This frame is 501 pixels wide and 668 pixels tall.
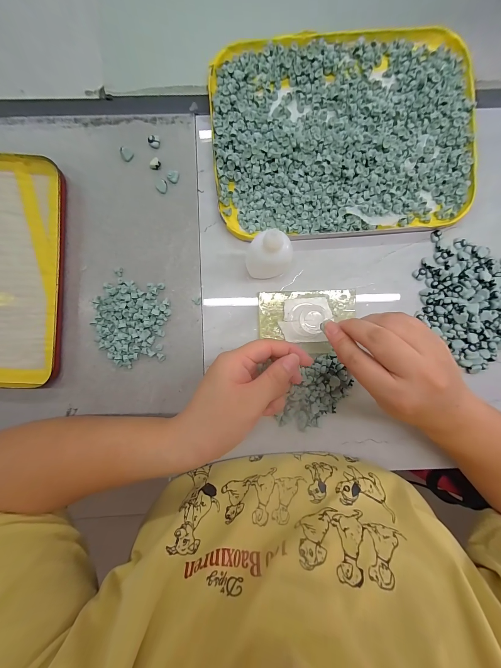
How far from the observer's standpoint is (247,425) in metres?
0.182

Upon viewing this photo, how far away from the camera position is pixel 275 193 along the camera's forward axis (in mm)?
261

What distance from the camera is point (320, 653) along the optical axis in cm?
14.8

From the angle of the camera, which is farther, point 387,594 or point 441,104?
point 441,104

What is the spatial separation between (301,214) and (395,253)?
11.4 cm

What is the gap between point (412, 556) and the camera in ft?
0.611

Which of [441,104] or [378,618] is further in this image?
[441,104]

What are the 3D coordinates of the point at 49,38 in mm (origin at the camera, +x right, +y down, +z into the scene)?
(-220, -323, 269)

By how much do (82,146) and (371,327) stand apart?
0.349 meters

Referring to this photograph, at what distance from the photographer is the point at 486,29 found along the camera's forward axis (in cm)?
26.7

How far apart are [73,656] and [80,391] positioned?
201 mm

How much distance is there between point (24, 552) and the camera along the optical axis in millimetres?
177

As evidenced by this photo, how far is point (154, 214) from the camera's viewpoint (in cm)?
27.0

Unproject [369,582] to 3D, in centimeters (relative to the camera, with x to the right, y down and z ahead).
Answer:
(8.5, 17.9, 17.7)

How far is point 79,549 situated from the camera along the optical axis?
21.2 cm

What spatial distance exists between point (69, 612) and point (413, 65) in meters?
0.556

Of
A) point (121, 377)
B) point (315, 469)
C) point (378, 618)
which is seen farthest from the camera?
point (121, 377)

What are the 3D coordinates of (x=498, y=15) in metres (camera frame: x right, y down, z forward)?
(0.270, -0.346, 0.267)

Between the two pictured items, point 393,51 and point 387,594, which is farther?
point 393,51

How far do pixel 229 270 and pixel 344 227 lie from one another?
132 millimetres

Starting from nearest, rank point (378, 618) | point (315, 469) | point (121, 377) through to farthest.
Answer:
1. point (378, 618)
2. point (315, 469)
3. point (121, 377)

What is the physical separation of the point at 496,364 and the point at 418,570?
0.743 ft

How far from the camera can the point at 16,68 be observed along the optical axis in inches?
10.47
